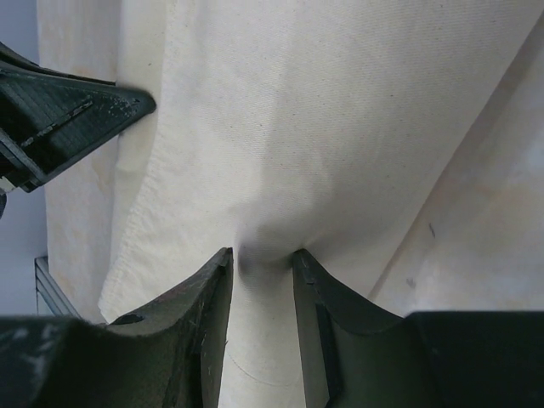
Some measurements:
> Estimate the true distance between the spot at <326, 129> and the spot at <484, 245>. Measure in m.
Approx. 0.089 m
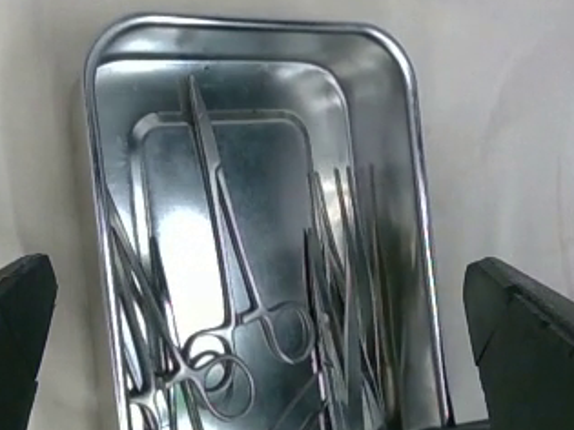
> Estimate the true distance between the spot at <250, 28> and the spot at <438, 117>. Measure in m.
Approx. 0.124 m
